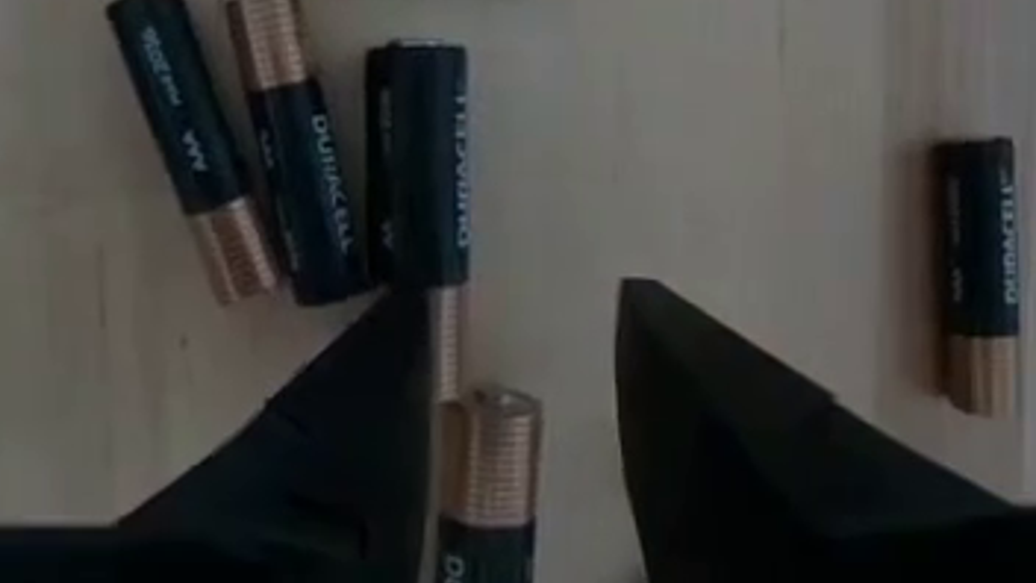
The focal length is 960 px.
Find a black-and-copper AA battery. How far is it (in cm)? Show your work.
Pixel: (972, 163)
Edge pixels: (974, 143), (986, 416)
Size in pixels = sqrt((986 - 974)^2 + (416 - 143)^2) = 273 px
Real size ≈ 4.3 cm
Distance = focal length * real size / size in pixels = 960 * 4.3 / 273 = 15.1 cm
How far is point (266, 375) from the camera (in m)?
0.135
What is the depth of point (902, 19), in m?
0.149
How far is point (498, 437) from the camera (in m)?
0.131
